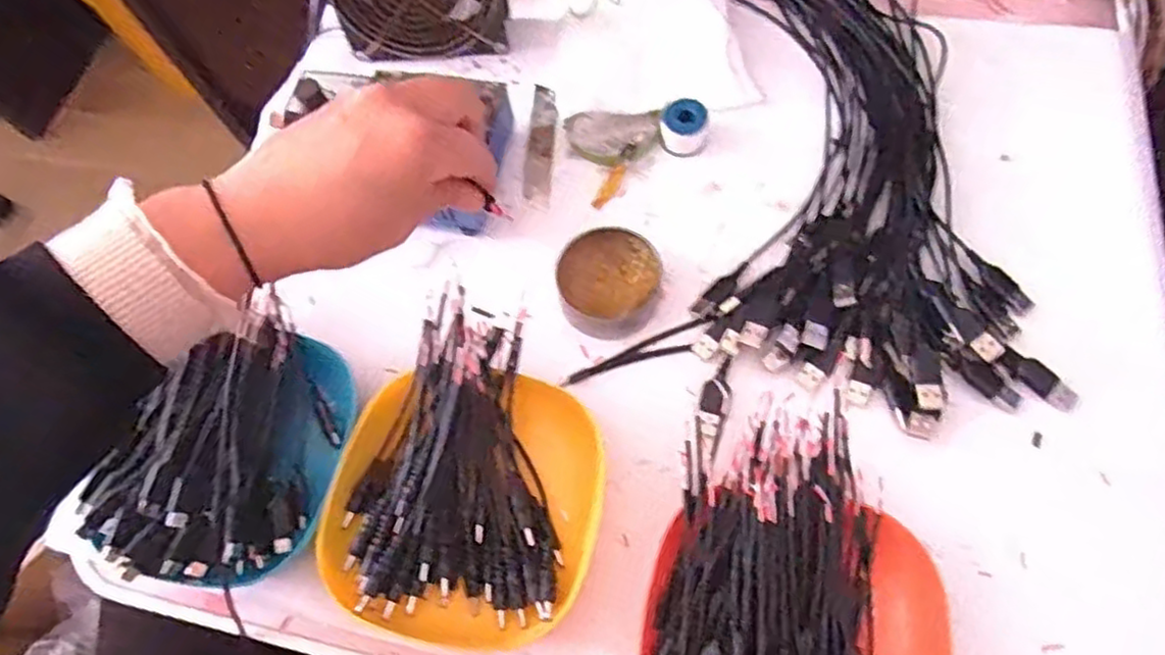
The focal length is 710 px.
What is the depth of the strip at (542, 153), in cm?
49.4
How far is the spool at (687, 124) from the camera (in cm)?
47.2
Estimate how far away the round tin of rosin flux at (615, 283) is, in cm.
42.9
